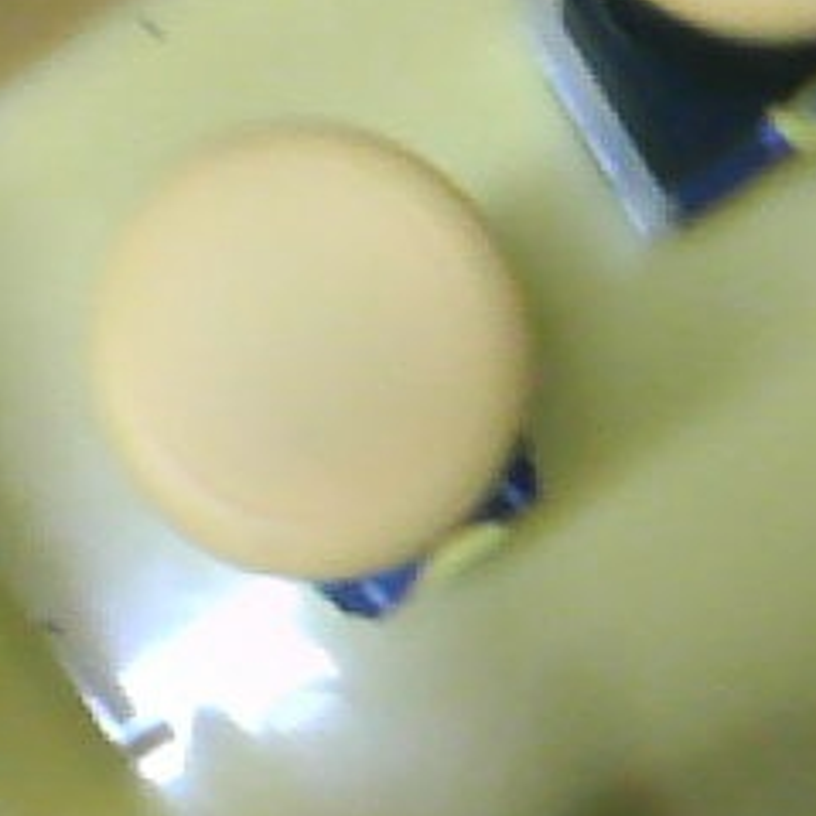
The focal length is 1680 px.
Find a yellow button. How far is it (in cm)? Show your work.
Position in the image: (312, 360)
Endpoints: (154, 195), (470, 511)
Apparent span = √((470 − 154)² + (511 − 195)²) = 447 px
Physical span ≈ 3.8 cm
Distance from the camera = focal length × physical span ÷ apparent span = 1680 × 3.8 ÷ 447 = 14.3 cm
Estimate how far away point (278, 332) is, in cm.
14.2
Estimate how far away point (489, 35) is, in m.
0.218
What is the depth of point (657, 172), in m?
0.191
